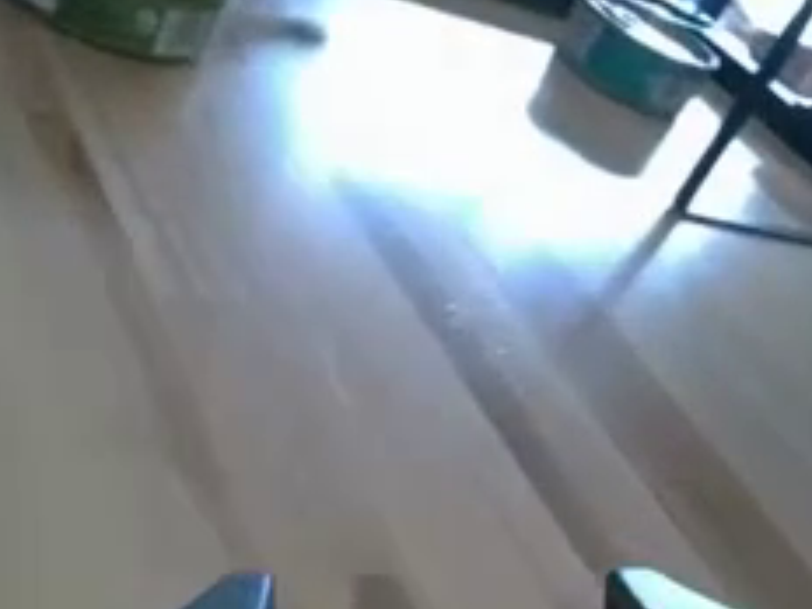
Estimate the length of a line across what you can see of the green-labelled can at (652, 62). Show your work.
Real span ≈ 8.2 cm
Endpoints: (563, 29), (704, 82)
Apparent span = √((704 − 563)² + (82 − 29)²) = 151 px
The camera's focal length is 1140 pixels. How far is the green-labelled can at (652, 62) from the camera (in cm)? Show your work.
Distance from the camera = focal length × real span ÷ apparent span = 1140 × 8.2 ÷ 151 = 61.9 cm
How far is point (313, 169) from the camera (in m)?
0.39
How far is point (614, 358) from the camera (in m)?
0.37
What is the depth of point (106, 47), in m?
0.39
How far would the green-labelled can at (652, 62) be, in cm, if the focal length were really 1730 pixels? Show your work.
Distance from the camera = focal length × real span ÷ apparent span = 1730 × 8.2 ÷ 151 = 93.9 cm
